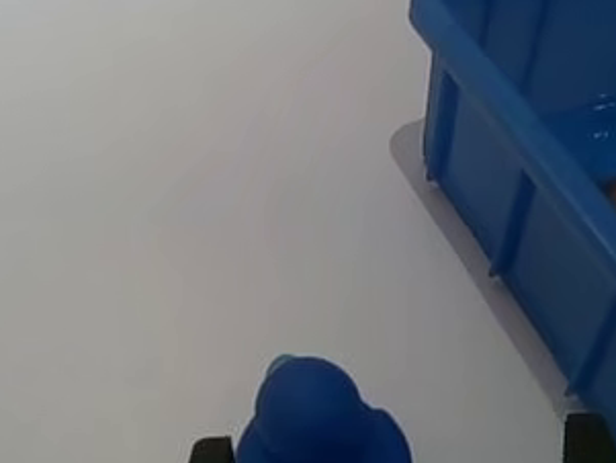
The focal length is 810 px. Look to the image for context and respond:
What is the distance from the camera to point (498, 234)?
0.251m

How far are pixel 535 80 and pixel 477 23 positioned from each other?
4.3cm

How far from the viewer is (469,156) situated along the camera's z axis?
0.840 feet

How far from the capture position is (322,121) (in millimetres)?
313

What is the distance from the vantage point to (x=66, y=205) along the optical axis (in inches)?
11.21

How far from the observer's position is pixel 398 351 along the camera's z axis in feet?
0.821

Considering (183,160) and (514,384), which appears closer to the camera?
(514,384)

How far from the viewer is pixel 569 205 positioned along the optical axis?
0.626 feet

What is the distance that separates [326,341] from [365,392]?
0.067 feet

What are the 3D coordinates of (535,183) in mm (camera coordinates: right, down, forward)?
(58, -12, 203)

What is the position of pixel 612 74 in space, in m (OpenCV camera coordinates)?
(0.118, -0.060, 0.302)

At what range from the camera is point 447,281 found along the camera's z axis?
266 millimetres

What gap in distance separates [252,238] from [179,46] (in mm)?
108

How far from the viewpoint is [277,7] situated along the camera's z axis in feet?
1.179

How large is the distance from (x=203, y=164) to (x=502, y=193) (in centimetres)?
11.3

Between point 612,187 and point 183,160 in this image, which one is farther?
point 183,160

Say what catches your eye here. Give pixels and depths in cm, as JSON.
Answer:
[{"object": "blue toy", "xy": [320, 461], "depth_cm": 18.3}]

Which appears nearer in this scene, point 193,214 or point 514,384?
point 514,384
